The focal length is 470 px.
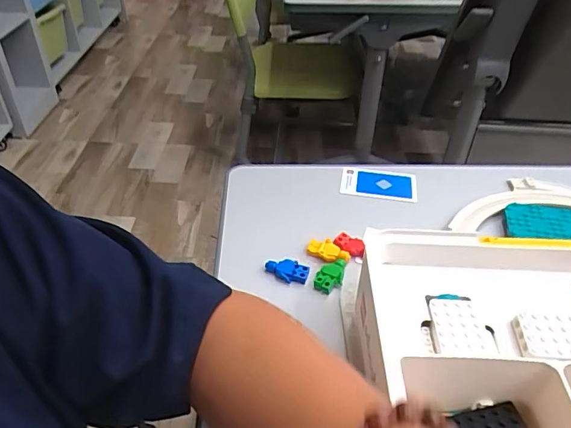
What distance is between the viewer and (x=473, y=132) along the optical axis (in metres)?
1.195

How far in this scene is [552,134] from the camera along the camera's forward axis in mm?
1217

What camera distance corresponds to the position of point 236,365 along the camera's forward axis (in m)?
0.249

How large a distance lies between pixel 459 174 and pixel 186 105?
1.768 m

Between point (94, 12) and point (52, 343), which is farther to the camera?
point (94, 12)

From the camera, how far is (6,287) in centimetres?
19.7

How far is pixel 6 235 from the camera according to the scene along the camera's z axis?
0.200 meters

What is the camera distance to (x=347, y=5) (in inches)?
45.12

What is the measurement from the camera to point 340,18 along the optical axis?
4.071 ft

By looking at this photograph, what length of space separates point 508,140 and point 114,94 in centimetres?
182.2

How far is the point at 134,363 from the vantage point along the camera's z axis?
9.29 inches

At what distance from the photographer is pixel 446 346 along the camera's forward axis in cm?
29.4

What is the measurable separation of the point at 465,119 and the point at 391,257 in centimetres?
93.5

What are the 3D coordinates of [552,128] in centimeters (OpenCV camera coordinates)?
(66.7, -21.5, 119.8)

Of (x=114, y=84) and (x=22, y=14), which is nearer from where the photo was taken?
(x=22, y=14)

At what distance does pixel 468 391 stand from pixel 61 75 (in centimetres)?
251.5

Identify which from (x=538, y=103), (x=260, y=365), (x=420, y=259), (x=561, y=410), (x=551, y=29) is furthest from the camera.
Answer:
(x=538, y=103)

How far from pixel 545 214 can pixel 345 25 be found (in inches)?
36.60

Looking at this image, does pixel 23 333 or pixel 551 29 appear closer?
pixel 23 333

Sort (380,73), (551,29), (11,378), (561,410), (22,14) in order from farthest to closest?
(22,14) > (380,73) > (551,29) > (561,410) > (11,378)

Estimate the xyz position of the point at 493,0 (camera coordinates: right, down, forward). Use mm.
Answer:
(410, -421, 941)

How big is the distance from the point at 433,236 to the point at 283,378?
18.3cm

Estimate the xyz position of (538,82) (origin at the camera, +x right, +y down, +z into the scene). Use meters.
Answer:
(0.557, -0.290, 1.052)
